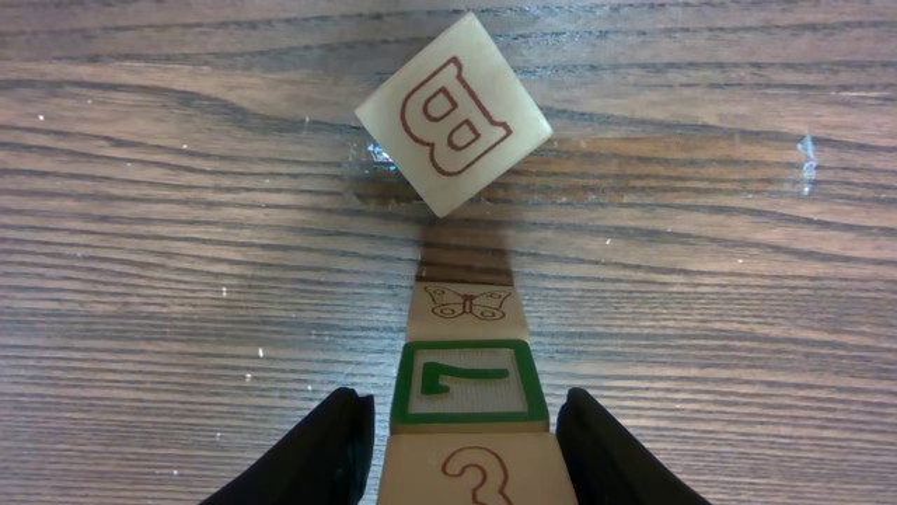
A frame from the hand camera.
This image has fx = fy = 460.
What lateral offset do the fingertips have to make up to be aligned with the tower at pixel [470, 382], in mm?
right 5 mm
Tell me whether the tower at pixel [470, 382] is above or below the gripper axis in the wrist view, and how far. Answer in mm.
up 9 mm
